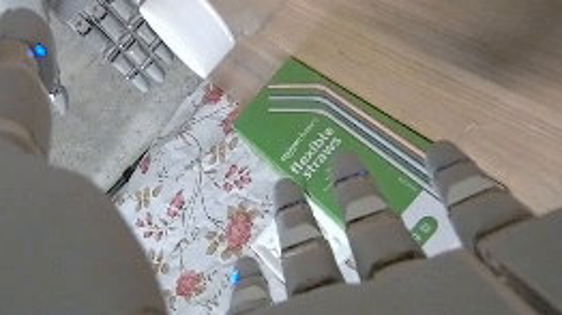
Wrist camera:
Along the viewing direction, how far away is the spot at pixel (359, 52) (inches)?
Approximately 12.0 in.
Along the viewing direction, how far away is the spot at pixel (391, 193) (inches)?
Approximately 12.7 in.
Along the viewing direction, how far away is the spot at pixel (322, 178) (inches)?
Approximately 13.7 in.
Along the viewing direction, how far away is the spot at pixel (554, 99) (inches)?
Approximately 7.9 in.
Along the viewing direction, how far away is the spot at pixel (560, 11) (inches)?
Approximately 6.4 in.
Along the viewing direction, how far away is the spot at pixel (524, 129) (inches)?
Approximately 9.2 in.
